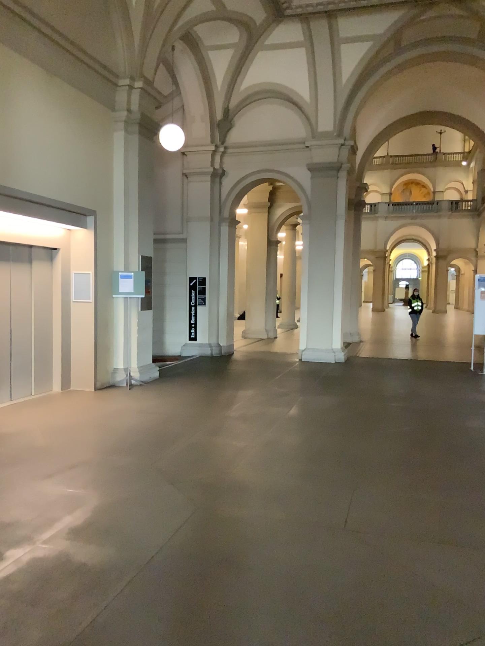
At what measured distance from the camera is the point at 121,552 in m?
3.12

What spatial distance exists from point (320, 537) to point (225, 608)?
931mm

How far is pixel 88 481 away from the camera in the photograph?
4.15m

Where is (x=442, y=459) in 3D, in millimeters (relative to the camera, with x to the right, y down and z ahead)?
(1800, 1287, 4816)

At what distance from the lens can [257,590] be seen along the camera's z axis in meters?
2.77

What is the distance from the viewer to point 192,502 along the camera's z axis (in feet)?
12.6

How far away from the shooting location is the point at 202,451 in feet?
16.2

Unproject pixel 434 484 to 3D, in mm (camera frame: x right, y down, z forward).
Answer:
(1534, 1341, 4266)

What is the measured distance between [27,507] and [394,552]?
2428mm

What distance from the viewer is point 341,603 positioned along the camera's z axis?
267cm

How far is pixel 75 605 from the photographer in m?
2.60

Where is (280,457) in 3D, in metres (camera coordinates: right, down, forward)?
(0.35, 1.27, 4.85)

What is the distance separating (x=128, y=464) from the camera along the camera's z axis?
4551mm

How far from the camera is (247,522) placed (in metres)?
3.54
